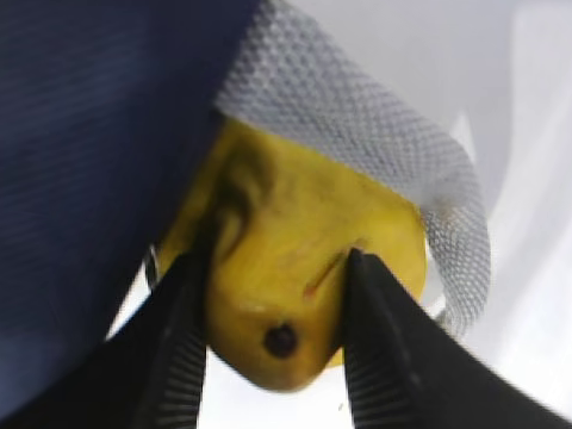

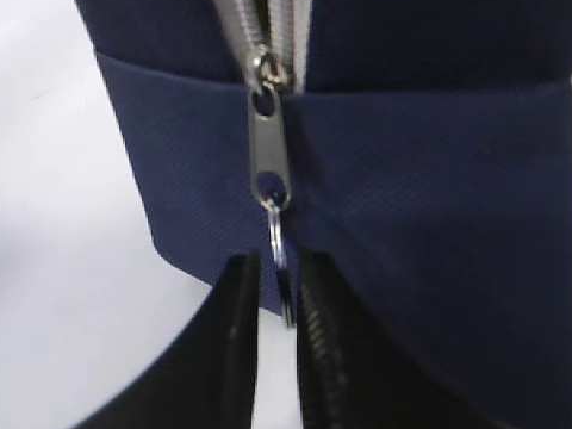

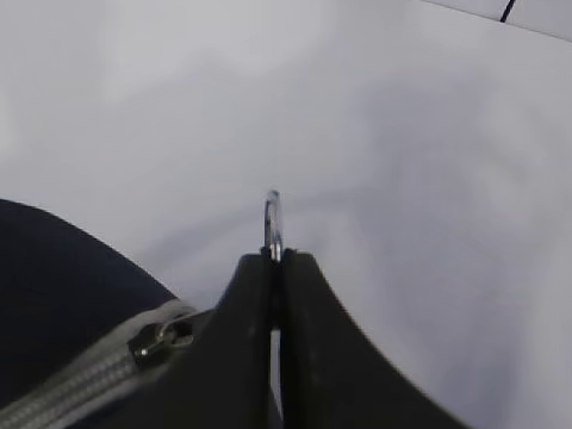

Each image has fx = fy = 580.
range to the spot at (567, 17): 0.358 meters
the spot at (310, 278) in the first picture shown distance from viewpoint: 0.112 meters
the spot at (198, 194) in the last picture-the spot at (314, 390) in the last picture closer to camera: The spot at (314, 390) in the last picture
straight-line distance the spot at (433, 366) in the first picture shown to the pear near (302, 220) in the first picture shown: 0.044 meters
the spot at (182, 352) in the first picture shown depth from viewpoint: 0.091 meters
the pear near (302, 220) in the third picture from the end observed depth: 0.116 meters
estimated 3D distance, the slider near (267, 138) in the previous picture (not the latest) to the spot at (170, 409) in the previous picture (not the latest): 0.061 meters
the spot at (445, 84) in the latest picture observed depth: 0.375 meters
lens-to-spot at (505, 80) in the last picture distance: 0.373 meters
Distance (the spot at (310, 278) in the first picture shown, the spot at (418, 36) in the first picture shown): 0.112 meters
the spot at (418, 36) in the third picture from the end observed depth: 0.190 meters
